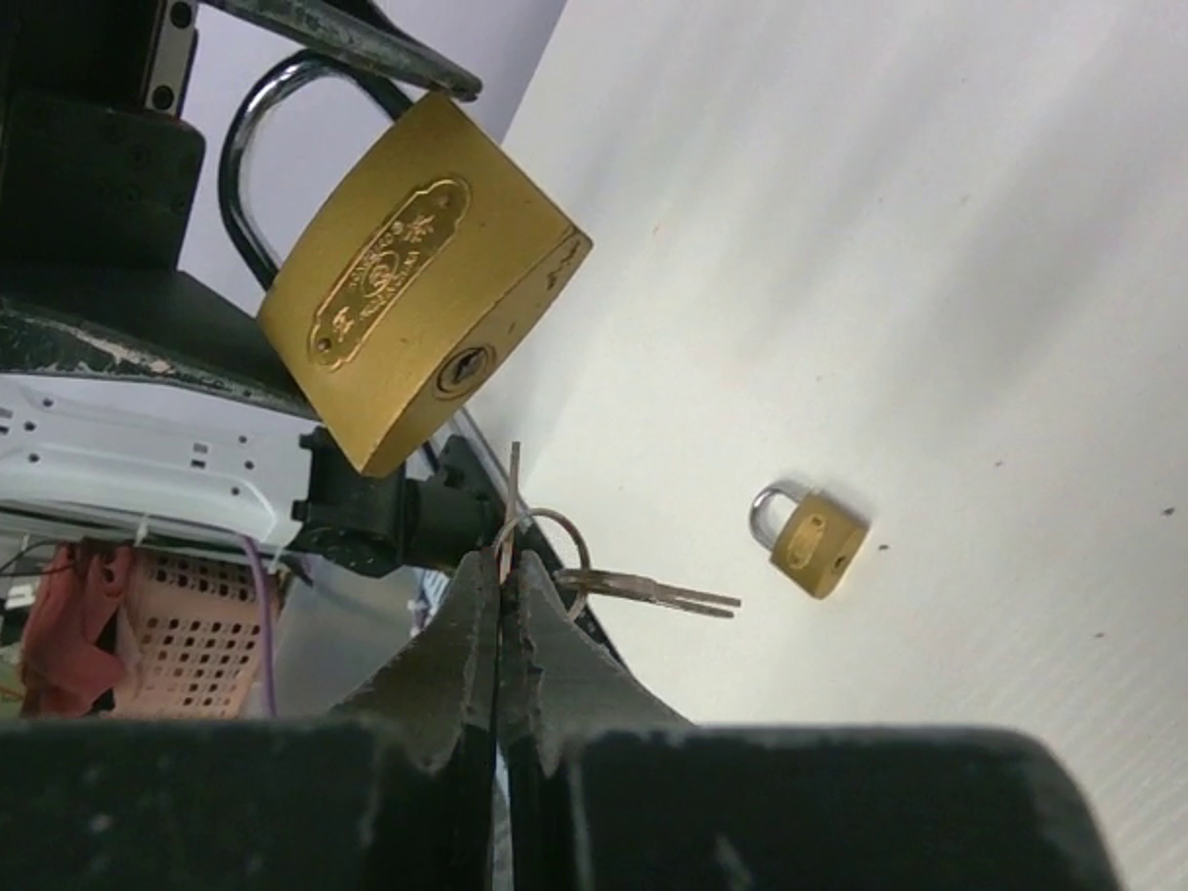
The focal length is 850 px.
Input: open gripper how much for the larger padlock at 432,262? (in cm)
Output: The span of the larger padlock at 432,262 from edge to edge is 6.4 cm.
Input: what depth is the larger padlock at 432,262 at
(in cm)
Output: From where the picture was taken, the larger padlock at 432,262 is about 16.4 cm away.
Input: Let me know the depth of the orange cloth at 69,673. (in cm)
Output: The camera is separated from the orange cloth at 69,673 by 86.4 cm.
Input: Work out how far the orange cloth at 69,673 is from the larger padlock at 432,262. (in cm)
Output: The distance from the orange cloth at 69,673 to the larger padlock at 432,262 is 86.3 cm.
